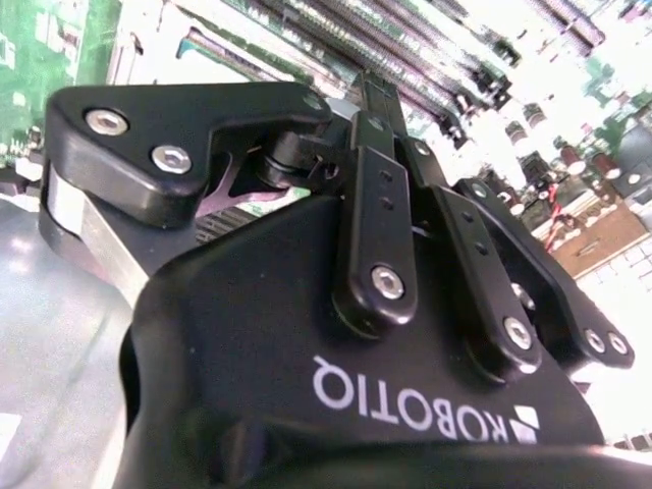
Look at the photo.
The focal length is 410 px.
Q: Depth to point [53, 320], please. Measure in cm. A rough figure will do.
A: 17
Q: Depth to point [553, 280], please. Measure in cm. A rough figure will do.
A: 10
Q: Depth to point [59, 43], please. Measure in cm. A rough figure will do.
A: 15
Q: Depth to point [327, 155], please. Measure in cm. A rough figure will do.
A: 10
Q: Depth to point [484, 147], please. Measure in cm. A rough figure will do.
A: 17
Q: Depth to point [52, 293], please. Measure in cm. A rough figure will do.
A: 18
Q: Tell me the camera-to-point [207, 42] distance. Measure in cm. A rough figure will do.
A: 14
